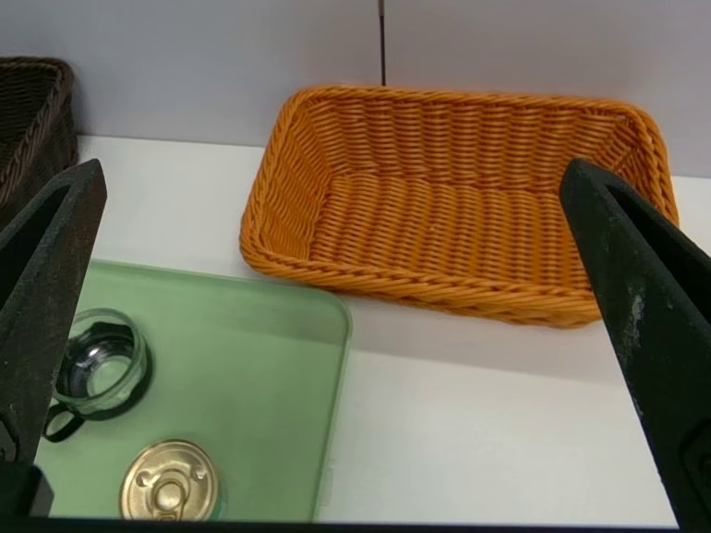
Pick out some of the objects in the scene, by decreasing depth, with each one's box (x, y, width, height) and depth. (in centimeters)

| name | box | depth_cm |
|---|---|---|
| orange wicker basket | [240, 86, 437, 242] | 53.7 |
| glass cup | [44, 309, 109, 133] | 48.3 |
| green cutting board | [36, 261, 314, 261] | 46.6 |
| gold tin can | [119, 439, 101, 82] | 38.9 |

